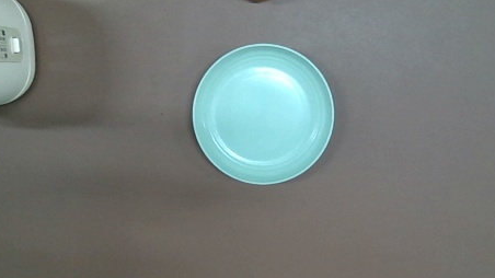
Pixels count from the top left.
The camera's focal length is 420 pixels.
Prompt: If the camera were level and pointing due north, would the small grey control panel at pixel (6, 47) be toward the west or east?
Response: west

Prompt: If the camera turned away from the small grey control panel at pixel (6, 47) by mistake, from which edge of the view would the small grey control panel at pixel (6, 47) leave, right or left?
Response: left

